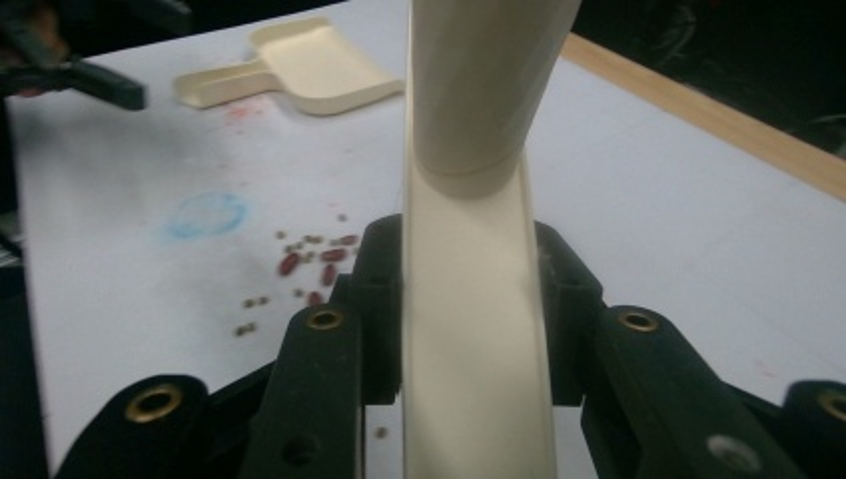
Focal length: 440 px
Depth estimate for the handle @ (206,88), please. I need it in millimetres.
378 millimetres

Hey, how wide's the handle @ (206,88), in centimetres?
3.0 centimetres

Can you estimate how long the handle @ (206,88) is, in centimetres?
8.4 centimetres

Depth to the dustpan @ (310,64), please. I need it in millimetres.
445 millimetres

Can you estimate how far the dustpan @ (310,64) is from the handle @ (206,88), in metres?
0.110 metres

